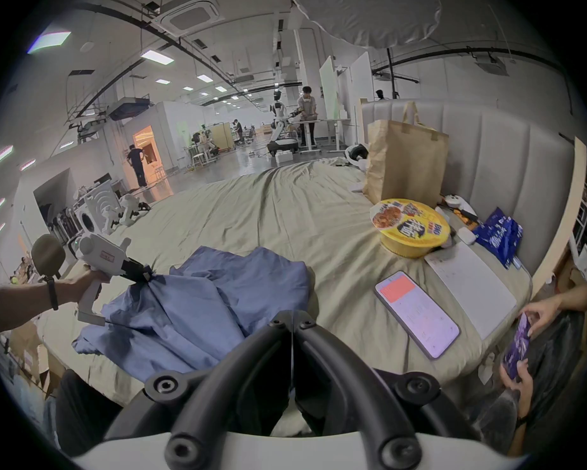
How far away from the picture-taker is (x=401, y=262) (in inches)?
12.53

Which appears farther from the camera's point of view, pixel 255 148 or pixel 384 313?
pixel 255 148

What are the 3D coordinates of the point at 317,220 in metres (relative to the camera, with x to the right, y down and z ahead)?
(0.065, -0.040, 0.484)

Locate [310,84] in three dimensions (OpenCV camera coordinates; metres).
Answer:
(0.510, -4.576, 4.224)

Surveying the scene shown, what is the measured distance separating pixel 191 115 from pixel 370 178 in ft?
26.531

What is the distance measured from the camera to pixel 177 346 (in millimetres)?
220

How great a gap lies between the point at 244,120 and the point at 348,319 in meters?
7.490

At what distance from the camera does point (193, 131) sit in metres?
5.694

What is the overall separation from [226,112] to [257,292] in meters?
7.655

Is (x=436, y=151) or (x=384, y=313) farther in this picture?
(x=436, y=151)

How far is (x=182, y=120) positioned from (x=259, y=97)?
3.130 metres

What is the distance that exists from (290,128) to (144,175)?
5892 millimetres

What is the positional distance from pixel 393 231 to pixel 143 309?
0.552 metres

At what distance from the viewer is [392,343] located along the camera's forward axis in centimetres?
20.0

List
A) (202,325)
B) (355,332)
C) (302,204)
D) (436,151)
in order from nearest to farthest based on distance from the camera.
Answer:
(355,332)
(202,325)
(436,151)
(302,204)

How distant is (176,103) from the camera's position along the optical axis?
479.3cm

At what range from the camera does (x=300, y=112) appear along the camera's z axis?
3.506 meters

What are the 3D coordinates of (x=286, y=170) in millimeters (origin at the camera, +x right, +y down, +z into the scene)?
(-41, -355, 952)

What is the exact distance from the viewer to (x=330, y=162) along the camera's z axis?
97.2 cm

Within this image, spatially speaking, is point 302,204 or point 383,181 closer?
point 383,181

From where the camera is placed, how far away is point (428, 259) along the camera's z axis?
11.91 inches

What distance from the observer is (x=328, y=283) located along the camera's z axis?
31.1 cm

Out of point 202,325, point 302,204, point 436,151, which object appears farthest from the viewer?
point 302,204
